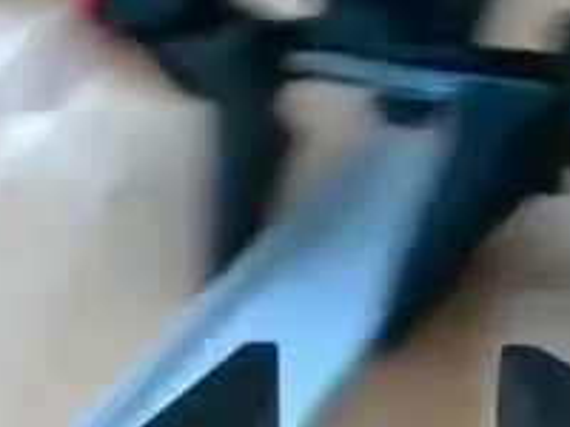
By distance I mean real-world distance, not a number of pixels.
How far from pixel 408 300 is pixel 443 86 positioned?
67 mm

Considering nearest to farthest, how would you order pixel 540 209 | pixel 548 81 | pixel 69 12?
pixel 548 81
pixel 540 209
pixel 69 12

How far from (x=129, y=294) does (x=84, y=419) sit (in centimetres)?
5.3

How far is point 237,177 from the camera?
31.5cm

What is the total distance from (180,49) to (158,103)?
76 mm

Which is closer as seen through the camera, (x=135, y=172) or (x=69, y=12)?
(x=135, y=172)

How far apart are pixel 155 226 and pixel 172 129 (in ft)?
0.217

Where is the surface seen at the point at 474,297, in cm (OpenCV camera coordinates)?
(6.0, 2.7, 29.1)

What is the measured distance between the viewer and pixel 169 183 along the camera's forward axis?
0.356 m

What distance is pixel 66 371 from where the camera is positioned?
0.921 feet

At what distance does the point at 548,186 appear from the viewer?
0.275 m

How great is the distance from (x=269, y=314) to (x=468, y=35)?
4.27 inches

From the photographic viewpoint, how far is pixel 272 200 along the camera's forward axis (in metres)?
0.327

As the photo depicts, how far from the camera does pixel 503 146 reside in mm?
265

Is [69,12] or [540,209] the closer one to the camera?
[540,209]

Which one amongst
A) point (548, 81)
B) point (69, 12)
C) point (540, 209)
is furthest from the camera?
point (69, 12)

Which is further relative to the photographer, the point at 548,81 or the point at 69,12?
the point at 69,12

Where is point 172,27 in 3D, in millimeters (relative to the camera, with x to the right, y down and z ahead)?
(-42, -69, 344)

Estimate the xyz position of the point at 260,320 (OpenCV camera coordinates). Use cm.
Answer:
(-0.7, 3.4, 29.0)

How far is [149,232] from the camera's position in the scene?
1.088ft

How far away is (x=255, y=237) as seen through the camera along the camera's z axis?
1.045 feet

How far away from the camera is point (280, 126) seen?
1.066 ft

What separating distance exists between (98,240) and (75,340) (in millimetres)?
50
